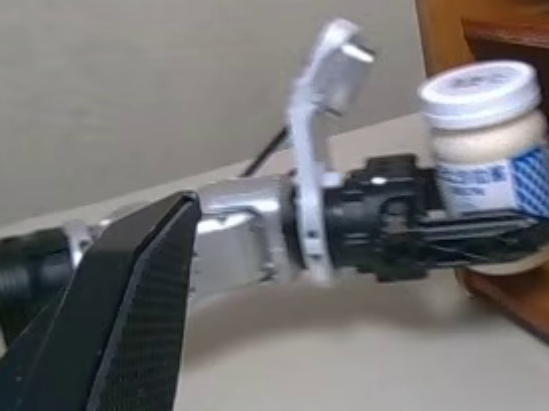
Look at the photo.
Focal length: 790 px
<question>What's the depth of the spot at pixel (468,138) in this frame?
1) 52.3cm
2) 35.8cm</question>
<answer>2</answer>
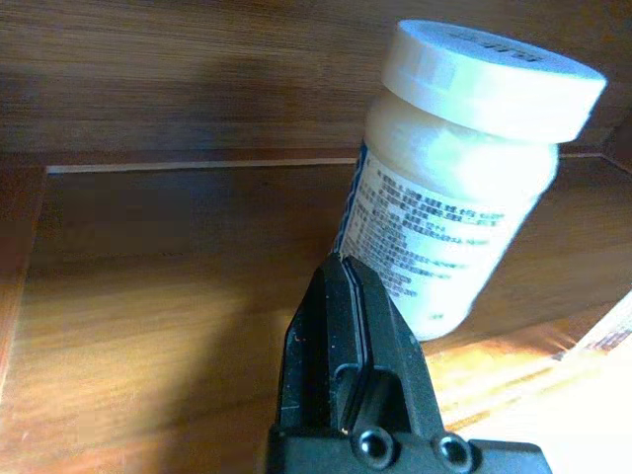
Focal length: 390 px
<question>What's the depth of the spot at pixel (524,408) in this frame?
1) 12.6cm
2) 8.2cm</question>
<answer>1</answer>
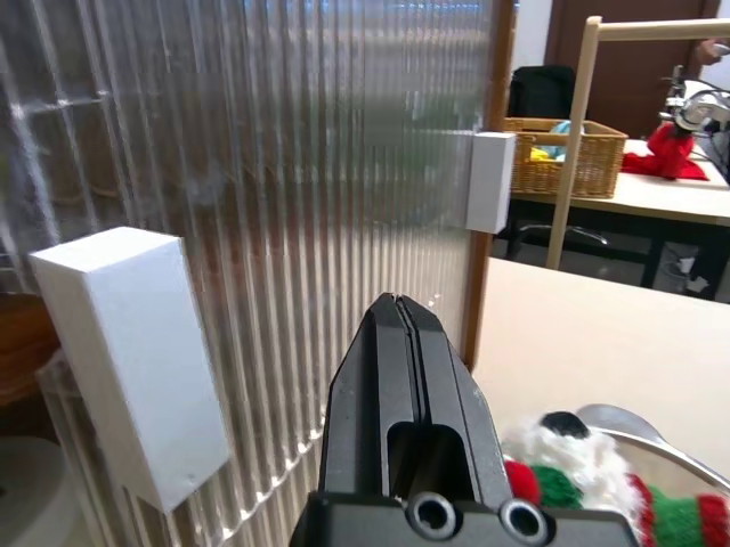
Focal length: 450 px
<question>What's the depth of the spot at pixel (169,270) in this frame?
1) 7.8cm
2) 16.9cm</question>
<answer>1</answer>
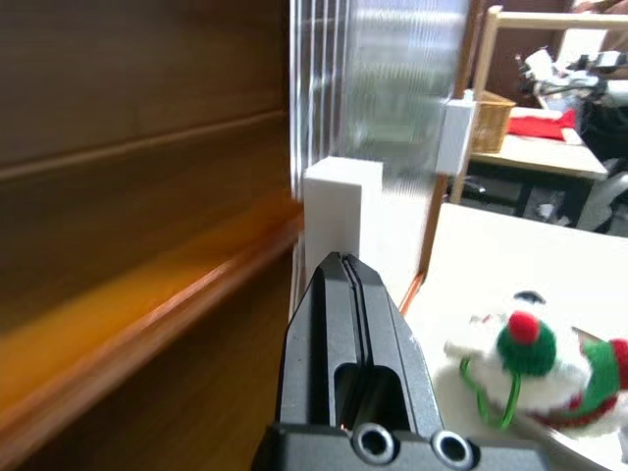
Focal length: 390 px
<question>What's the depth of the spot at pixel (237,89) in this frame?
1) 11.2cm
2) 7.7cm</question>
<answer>1</answer>
